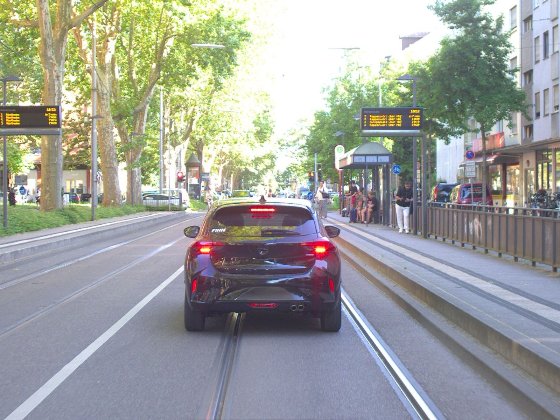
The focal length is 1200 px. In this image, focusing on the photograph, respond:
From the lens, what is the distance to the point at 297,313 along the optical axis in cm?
1218

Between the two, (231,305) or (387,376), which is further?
(231,305)

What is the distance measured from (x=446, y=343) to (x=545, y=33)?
5152 centimetres

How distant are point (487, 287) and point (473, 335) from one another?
3.59m

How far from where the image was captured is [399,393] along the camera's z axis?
9.22 metres

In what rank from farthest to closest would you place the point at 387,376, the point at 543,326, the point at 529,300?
the point at 529,300 > the point at 543,326 > the point at 387,376

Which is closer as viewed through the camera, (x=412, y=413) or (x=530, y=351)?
(x=412, y=413)

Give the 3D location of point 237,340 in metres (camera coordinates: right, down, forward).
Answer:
(-0.44, 1.34, 12.44)

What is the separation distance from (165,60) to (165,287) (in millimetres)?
49682

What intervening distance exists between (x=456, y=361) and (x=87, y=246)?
70.3 feet

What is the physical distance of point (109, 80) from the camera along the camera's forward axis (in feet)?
212

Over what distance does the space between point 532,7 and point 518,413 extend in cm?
5810

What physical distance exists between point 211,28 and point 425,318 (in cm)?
5791

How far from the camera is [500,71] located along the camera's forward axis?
52.4m

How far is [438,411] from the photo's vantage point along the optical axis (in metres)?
8.34

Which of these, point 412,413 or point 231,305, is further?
point 231,305

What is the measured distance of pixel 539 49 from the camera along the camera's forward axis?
6175cm

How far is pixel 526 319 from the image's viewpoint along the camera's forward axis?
11180 mm

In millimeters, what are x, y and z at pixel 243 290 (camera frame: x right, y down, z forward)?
(-364, 803, 12020)

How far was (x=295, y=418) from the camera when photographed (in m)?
8.15

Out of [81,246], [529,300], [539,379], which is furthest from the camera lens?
[81,246]

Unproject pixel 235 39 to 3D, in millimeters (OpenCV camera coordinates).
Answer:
(-2494, -9374, 66343)

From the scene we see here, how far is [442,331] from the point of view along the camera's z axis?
12546 mm
